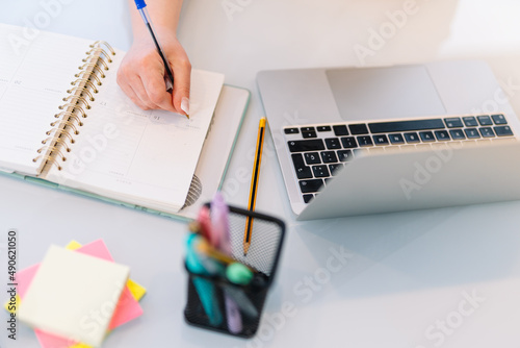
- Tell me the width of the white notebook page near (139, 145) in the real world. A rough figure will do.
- 15 cm
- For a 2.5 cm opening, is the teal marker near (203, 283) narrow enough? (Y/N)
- Y
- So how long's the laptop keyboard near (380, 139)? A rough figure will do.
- 23 cm
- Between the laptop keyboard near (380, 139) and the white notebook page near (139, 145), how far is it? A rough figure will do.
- 26 cm
